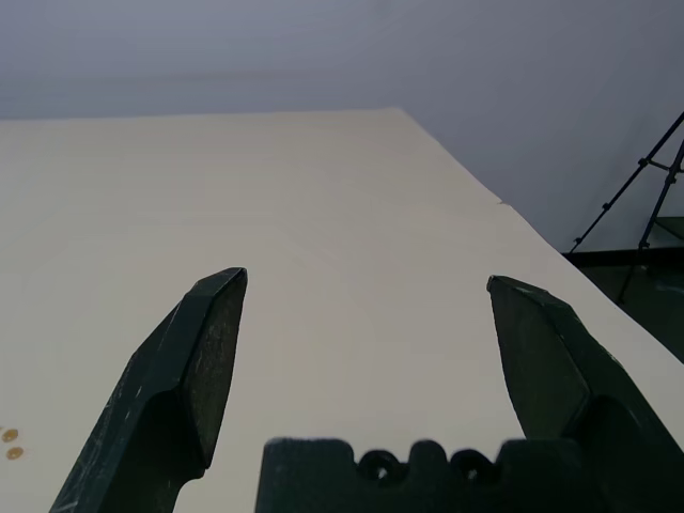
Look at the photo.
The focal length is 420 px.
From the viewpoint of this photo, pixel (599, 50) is 111 cm away.
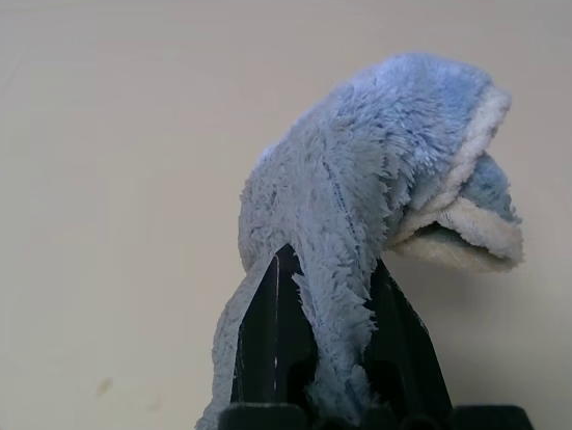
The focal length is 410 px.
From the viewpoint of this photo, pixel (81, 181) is 29 cm away.
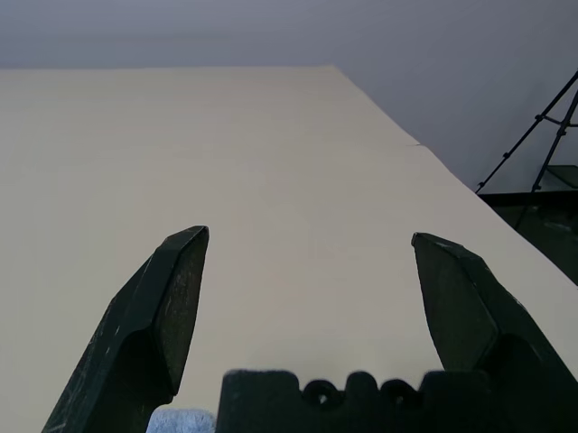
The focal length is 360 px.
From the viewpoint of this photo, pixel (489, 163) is 141 cm away.
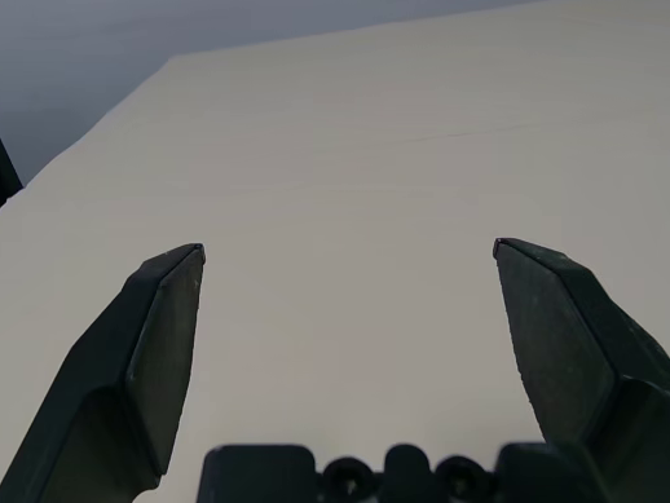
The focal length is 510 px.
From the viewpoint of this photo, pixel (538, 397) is 10 cm away.
